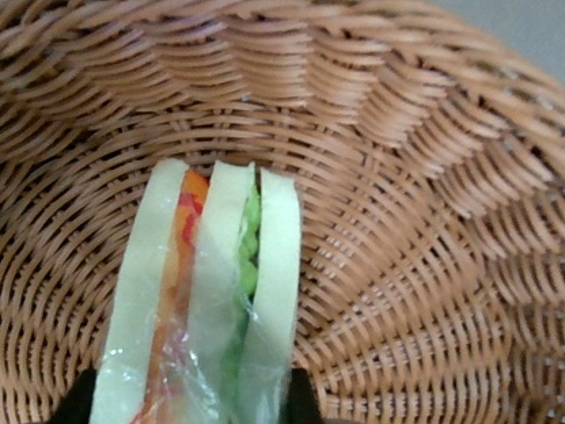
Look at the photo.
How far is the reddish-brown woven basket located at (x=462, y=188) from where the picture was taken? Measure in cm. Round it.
18

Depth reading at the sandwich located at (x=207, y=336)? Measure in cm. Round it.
14

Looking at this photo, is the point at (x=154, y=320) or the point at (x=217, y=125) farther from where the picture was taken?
point at (x=217, y=125)

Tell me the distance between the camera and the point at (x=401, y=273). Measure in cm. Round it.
19

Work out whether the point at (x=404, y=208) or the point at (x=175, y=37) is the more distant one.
point at (x=404, y=208)

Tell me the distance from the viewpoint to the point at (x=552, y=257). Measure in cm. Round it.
17

